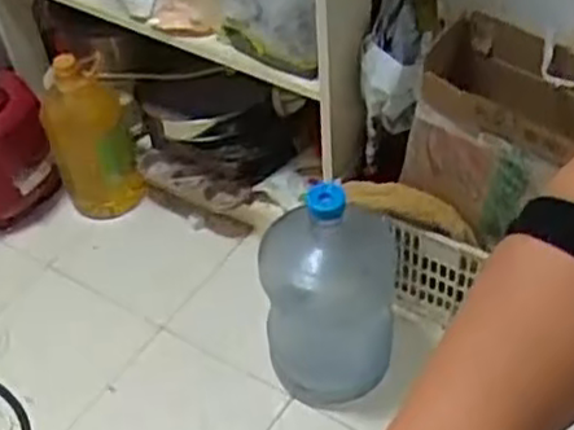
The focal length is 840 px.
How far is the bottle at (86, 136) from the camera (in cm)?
184.5
